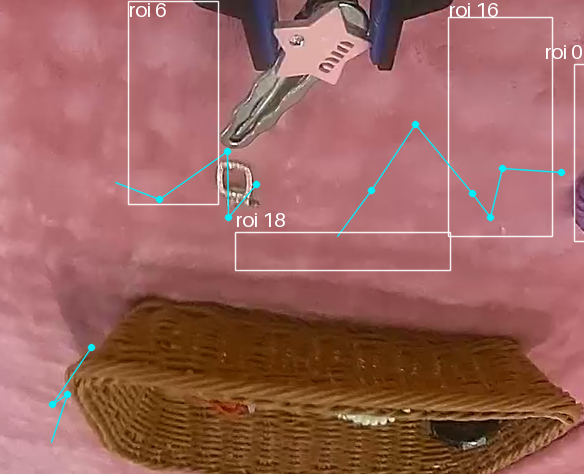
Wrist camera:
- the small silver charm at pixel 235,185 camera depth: 20.4 centimetres.
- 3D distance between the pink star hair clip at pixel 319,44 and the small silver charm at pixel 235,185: 9.7 centimetres.
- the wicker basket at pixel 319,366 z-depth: 25.5 centimetres.
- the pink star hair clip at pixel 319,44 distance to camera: 11.5 centimetres.
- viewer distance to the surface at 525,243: 22.4 centimetres.
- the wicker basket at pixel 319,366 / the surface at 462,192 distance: 11.3 centimetres.
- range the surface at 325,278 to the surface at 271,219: 4.9 centimetres.
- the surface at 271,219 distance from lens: 22.0 centimetres.
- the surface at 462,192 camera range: 20.1 centimetres.
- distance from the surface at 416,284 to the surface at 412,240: 3.7 centimetres.
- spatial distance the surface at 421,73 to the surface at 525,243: 10.9 centimetres.
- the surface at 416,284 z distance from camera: 25.4 centimetres.
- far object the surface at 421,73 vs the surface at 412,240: The surface at 412,240.
